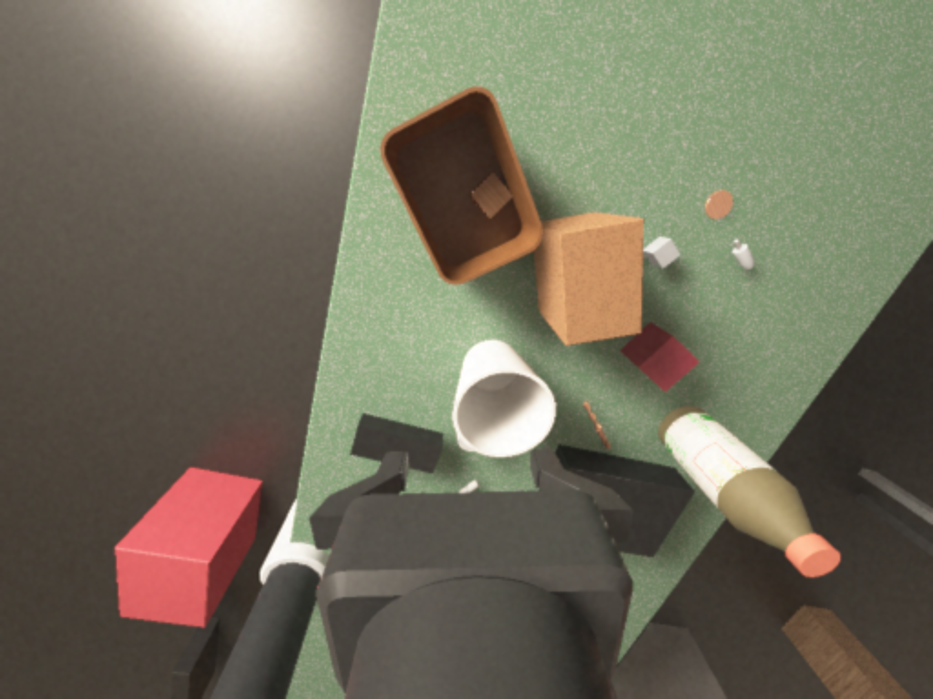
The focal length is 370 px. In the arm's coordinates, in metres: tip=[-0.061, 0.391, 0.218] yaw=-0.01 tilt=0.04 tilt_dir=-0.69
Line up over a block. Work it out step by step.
Block: pixel (398, 437)
Where the gripper would land: (458, 321)
Gap right in the image ≈ -0.068 m
Gap up in the image ≈ -0.122 m
Image right, in the arm's axes = (cos(yaw), sin(yaw)) = (cos(-0.01), sin(-0.01)) = (1.000, -0.010)
Image up, in the arm's axes = (-sin(yaw), cos(yaw)) = (0.010, 1.000)
Move = gap right * image right + gap up * image up = -0.068 * (1.000, -0.010) + (-0.122) * (0.010, 1.000) = (-0.069, -0.121) m
Goal = tip + move = (-0.061, 0.391) + (-0.069, -0.121) = (-0.130, 0.270) m
Length of the move = sqrt((-0.069)^2 + (-0.121)^2) = 0.139 m
Lined up before the move (within 0.02 m)? 0.139 >= 0.02, so no
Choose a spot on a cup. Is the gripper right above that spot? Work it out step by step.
Cup: pixel (502, 403)
Where the gripper would land: (458, 321)
Gap right in the image ≈ 0.044 m
Gap up in the image ≈ -0.082 m
Image right, in the arm's axes = (cos(yaw), sin(yaw)) = (cos(-0.01), sin(-0.01)) = (1.000, -0.010)
Image up, in the arm's axes = (-sin(yaw), cos(yaw)) = (0.010, 1.000)
Move = gap right * image right + gap up * image up = 0.044 * (1.000, -0.010) + (-0.082) * (0.010, 1.000) = (0.043, -0.082) m
Goal = tip + move = (-0.061, 0.391) + (0.043, -0.082) = (-0.018, 0.309) m
Length of the move = sqrt(0.043^2 + (-0.082)^2) = 0.093 m
Lined up (within 0.02 m)? 0.093 >= 0.02, so no
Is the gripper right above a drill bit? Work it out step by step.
Drill bit: pixel (596, 426)
Where the gripper would land: (458, 321)
Gap right in the image ≈ 0.159 m
Gap up in the image ≈ -0.131 m
Image right, in the arm's axes = (cos(yaw), sin(yaw)) = (cos(-0.01), sin(-0.01)) = (1.000, -0.010)
Image up, in the arm's axes = (-sin(yaw), cos(yaw)) = (0.010, 1.000)
Move = gap right * image right + gap up * image up = 0.159 * (1.000, -0.010) + (-0.131) * (0.010, 1.000) = (0.158, -0.133) m
Goal = tip + move = (-0.061, 0.391) + (0.158, -0.133) = (0.097, 0.258) m
Length of the move = sqrt(0.158^2 + (-0.133)^2) = 0.207 m
Lined up (within 0.02 m)? 0.207 >= 0.02, so no
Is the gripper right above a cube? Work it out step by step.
Cube: pixel (491, 195)
Where the gripper would land: (458, 321)
Gap right in the image ≈ 0.029 m
Gap up in the image ≈ 0.120 m
Image right, in the arm's axes = (cos(yaw), sin(yaw)) = (cos(-0.01), sin(-0.01)) = (1.000, -0.010)
Image up, in the arm's axes = (-sin(yaw), cos(yaw)) = (0.010, 1.000)
Move = gap right * image right + gap up * image up = 0.029 * (1.000, -0.010) + 0.120 * (0.010, 1.000) = (0.030, 0.120) m
Goal = tip + move = (-0.061, 0.391) + (0.030, 0.120) = (-0.031, 0.511) m
Length of the move = sqrt(0.030^2 + 0.120^2) = 0.124 m
Lined up (within 0.02 m)? 0.124 >= 0.02, so no
